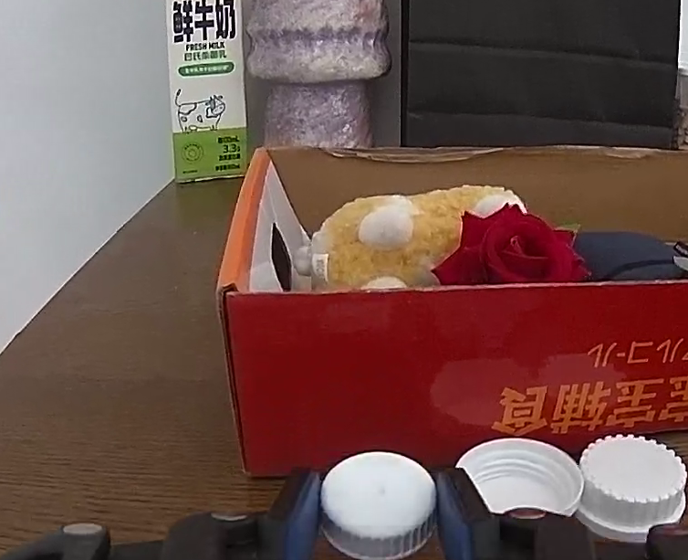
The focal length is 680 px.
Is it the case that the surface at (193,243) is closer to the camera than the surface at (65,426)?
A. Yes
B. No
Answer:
B. No
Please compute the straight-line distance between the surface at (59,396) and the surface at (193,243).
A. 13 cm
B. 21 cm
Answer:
B. 21 cm
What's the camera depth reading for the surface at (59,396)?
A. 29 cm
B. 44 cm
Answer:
A. 29 cm
